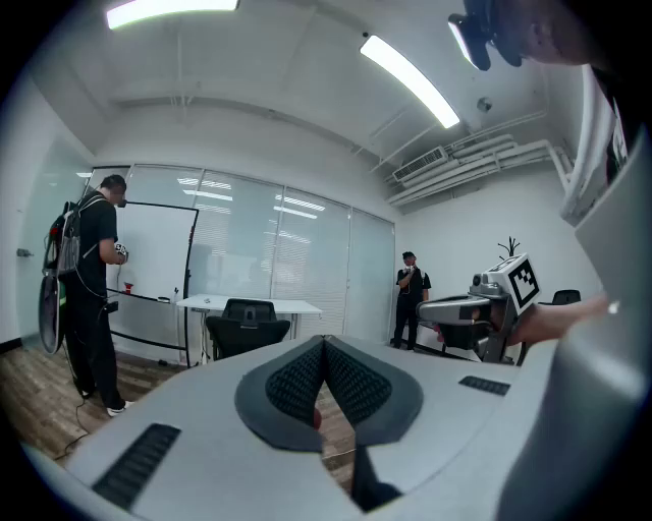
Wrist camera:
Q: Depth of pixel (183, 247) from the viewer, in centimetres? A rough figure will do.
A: 107 centimetres.
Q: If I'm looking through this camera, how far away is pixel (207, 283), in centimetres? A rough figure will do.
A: 141 centimetres.
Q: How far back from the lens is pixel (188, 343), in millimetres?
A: 1195 millimetres.
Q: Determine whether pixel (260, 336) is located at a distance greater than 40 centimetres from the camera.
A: Yes.
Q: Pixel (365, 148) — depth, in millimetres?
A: 2162 millimetres.
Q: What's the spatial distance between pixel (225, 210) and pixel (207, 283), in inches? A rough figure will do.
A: 33 inches.
